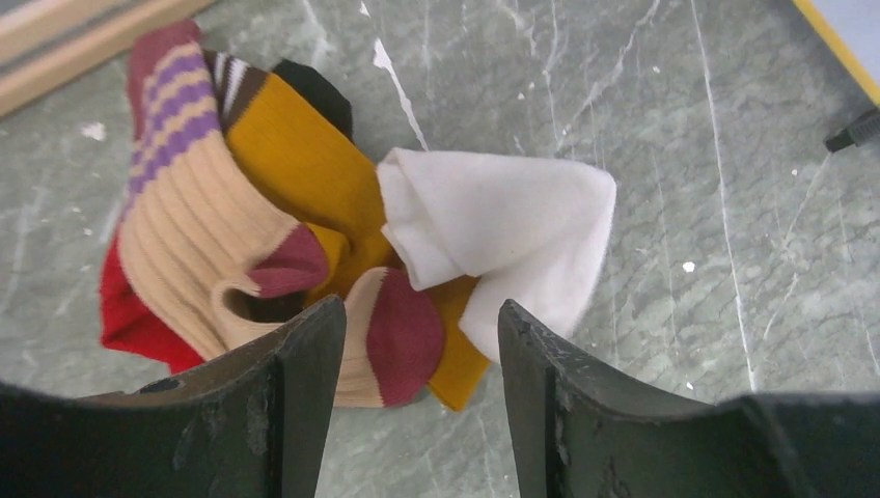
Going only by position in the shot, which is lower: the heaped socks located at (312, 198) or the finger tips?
In the shot, the finger tips appear lower than the heaped socks located at (312, 198).
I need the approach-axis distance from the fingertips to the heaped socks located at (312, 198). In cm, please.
Projected onto the approach axis, the distance from the fingertips to the heaped socks located at (312, 198) comes to 7.7 centimeters.
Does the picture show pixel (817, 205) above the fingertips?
Yes.
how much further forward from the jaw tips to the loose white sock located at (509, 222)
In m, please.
Along the gripper's pointing direction, the loose white sock located at (509, 222) lies ahead of the fingertips by 0.063 meters.
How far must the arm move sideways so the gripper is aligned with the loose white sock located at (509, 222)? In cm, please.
For the fingers to line up with the loose white sock located at (509, 222), the hand should shift 3.8 centimeters to the right.
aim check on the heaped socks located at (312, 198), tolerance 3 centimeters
No.
